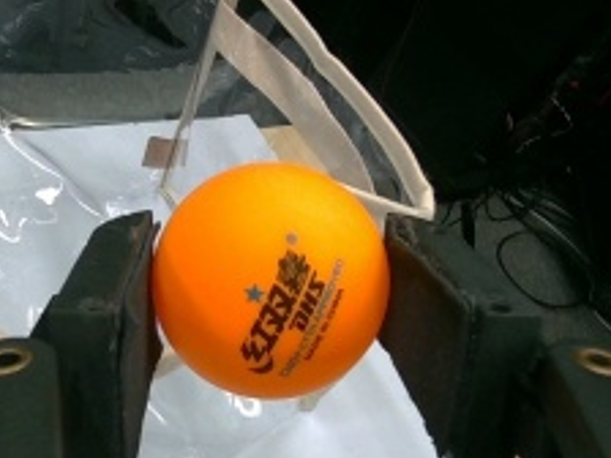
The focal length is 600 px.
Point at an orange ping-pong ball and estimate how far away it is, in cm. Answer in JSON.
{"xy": [271, 279], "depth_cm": 8.3}
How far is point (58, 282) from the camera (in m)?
0.385
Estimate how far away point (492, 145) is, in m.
1.626
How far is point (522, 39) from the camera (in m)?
1.338
